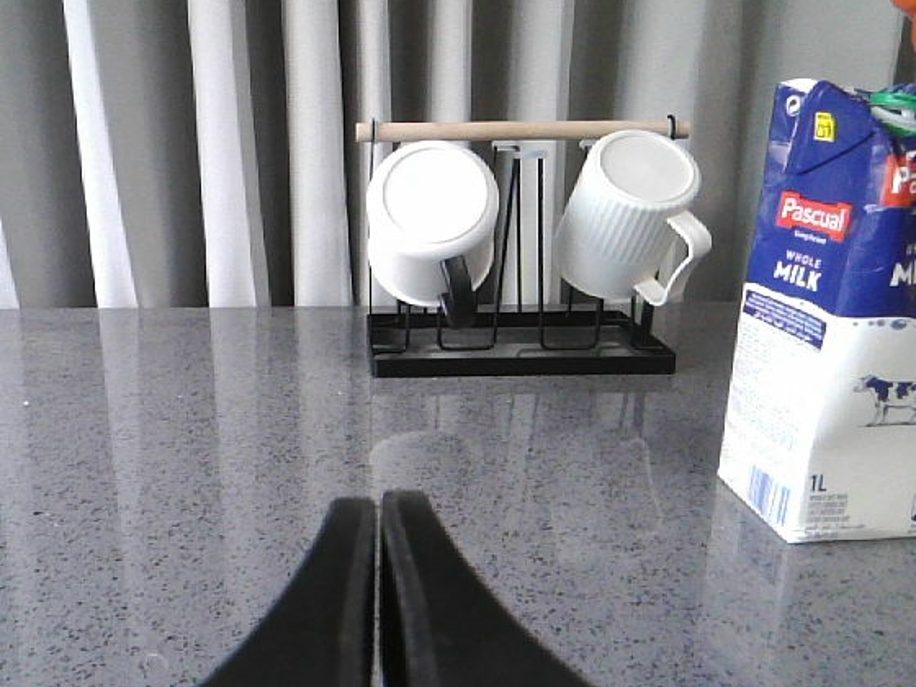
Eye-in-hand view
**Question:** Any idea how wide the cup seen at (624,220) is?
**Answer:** ~9.6 cm

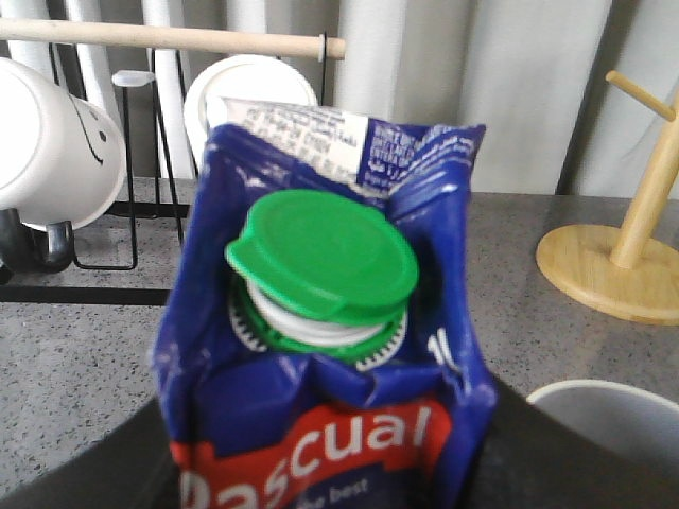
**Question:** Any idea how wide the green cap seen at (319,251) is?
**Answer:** ~2.7 cm

